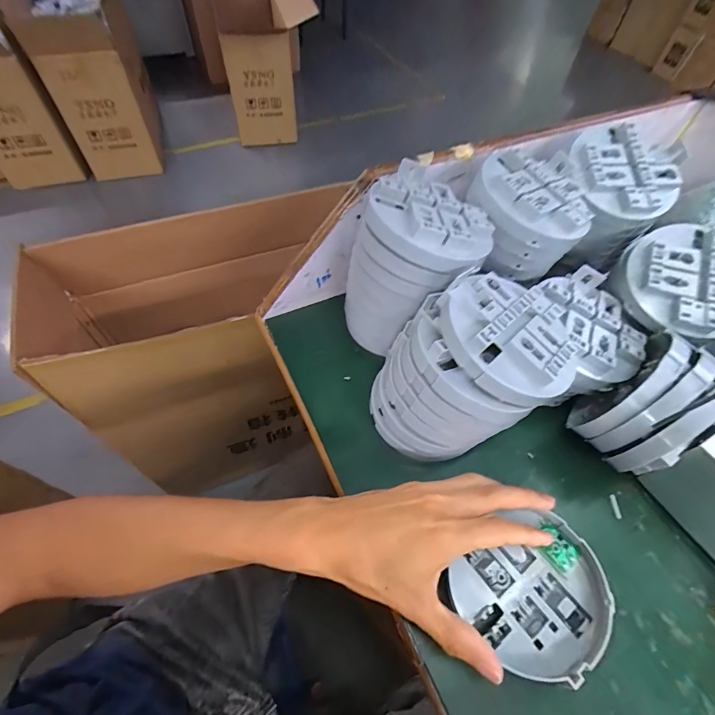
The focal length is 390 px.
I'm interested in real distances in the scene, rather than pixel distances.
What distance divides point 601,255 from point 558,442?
0.20m

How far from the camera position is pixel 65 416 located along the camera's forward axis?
3.779 ft

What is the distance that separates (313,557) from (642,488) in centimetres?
27.8

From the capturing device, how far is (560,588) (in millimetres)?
271

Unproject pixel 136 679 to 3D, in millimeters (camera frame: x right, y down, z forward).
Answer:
(-215, 313, 377)

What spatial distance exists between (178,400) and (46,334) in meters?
0.31

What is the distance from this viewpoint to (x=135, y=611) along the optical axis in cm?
43.6

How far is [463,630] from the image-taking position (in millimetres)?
240

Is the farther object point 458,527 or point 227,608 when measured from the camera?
point 227,608

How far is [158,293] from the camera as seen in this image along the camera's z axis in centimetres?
81.7

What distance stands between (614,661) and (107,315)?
3.024ft

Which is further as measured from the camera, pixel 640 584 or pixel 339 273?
pixel 339 273

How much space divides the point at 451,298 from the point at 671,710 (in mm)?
300

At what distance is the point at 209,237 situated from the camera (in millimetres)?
752

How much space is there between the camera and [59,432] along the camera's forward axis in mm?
1157

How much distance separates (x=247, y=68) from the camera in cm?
171.6

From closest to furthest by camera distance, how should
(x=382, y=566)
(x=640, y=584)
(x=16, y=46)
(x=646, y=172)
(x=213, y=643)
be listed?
(x=382, y=566), (x=640, y=584), (x=646, y=172), (x=213, y=643), (x=16, y=46)

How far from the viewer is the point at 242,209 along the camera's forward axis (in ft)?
2.39

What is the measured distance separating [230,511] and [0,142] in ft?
5.34

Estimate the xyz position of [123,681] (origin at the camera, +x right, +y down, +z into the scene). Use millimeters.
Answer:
(-224, 310, 372)

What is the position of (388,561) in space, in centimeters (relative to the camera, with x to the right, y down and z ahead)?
(2.0, 13.2, 25.0)

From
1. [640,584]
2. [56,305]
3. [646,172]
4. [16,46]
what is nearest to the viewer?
[640,584]
